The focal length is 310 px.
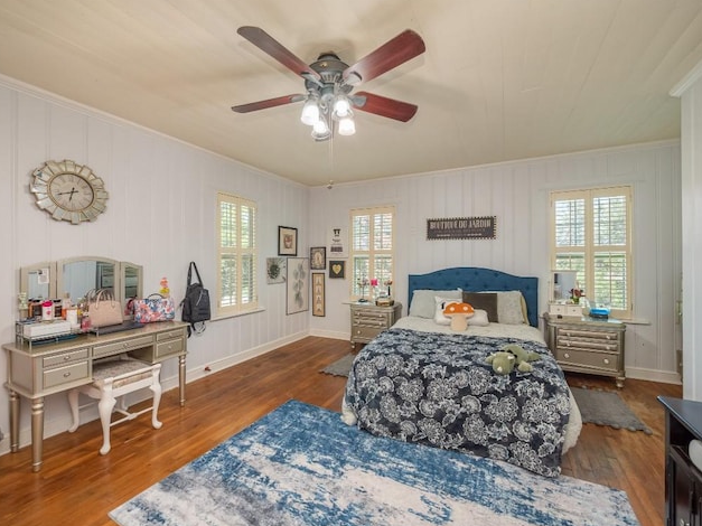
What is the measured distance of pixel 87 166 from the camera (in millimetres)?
2758

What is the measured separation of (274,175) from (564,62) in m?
3.83

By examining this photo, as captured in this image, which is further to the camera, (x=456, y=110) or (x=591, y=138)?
(x=591, y=138)

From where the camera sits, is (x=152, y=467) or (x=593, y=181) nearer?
(x=152, y=467)

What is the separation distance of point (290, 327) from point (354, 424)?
2.85 m

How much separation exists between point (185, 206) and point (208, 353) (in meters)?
1.80

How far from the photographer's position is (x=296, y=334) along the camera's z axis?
18.0 feet

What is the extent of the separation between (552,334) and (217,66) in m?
4.34

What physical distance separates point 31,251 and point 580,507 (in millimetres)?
4150

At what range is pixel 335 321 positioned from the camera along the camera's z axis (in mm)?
5639

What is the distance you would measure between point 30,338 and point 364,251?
4.09 meters

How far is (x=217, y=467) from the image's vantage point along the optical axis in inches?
85.3

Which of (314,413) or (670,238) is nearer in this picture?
(314,413)

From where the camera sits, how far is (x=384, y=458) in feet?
7.53

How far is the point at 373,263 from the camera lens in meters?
5.28

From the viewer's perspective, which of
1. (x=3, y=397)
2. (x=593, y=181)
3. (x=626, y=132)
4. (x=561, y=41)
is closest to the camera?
(x=561, y=41)

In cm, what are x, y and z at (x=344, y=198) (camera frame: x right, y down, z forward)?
(-12, -114, 554)

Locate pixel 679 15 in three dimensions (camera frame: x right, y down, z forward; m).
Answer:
(1.77, -1.34, 1.70)

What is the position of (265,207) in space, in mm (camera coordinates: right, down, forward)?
(-1304, -850, 4774)

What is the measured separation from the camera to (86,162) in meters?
2.75

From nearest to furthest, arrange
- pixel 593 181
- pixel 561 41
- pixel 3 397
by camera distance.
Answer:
pixel 561 41 < pixel 3 397 < pixel 593 181

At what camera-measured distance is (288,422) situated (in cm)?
278

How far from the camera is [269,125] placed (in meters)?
3.10
